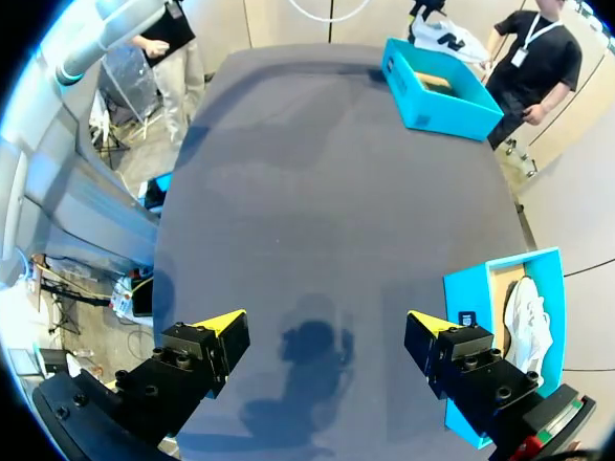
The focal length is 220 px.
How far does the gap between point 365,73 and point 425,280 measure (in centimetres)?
70.1

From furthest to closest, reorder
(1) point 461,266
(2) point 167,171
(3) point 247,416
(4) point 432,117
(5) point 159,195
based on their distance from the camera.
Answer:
(2) point 167,171, (5) point 159,195, (4) point 432,117, (1) point 461,266, (3) point 247,416

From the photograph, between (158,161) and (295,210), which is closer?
(295,210)

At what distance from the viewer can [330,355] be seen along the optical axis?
1.173 feet

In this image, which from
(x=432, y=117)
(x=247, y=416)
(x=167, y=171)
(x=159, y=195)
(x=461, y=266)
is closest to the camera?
(x=247, y=416)

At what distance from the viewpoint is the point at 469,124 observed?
45.6cm

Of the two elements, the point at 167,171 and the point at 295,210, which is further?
the point at 167,171

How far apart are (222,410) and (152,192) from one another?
1.107 meters

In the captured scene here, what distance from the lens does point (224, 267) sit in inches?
16.55

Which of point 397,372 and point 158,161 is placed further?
point 158,161

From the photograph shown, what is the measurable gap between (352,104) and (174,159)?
1.533 meters

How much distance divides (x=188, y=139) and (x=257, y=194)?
1.043 feet

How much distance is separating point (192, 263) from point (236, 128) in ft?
1.222

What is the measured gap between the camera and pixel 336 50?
2.272ft

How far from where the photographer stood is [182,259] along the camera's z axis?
16.89 inches

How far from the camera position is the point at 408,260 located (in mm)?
409

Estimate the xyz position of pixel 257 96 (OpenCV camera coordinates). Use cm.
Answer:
(-16.6, -41.5, 58.7)

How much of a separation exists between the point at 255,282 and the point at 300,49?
0.910m

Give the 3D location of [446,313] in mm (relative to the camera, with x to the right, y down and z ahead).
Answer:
(285, 174, 367)

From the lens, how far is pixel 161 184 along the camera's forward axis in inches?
39.69

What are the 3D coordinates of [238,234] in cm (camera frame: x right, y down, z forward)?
(-14.3, 0.7, 44.2)

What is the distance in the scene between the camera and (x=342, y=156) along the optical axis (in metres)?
0.494

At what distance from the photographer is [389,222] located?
43.6 centimetres
